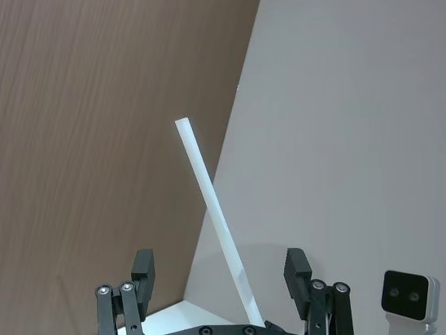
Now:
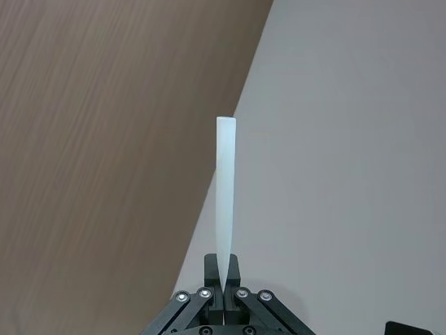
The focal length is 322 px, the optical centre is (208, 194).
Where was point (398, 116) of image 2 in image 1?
[406, 67]
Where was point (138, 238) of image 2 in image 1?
[154, 213]
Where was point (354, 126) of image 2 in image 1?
[360, 83]
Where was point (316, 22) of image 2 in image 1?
out of view
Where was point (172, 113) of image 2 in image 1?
[173, 88]
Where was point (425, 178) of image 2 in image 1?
[436, 129]
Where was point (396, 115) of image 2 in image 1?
[404, 66]
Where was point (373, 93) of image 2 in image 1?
[378, 45]
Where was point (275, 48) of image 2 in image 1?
[274, 8]
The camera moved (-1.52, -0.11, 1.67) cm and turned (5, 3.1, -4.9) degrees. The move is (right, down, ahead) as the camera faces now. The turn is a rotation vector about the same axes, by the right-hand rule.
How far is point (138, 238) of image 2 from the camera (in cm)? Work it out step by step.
Match in image 1: (154, 213)
Lens distortion: small
Without the rotation = (154, 213) rotated by (-5, -3.1, 4.9) degrees = (133, 236)
Shift in x = 133 - 138 = -5 px, too small to triangulate
Depth by eye ≈ 64.3 cm
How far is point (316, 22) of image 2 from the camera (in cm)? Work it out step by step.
Match in image 1: out of view, so can't triangulate
Depth by eye ≈ 80.4 cm
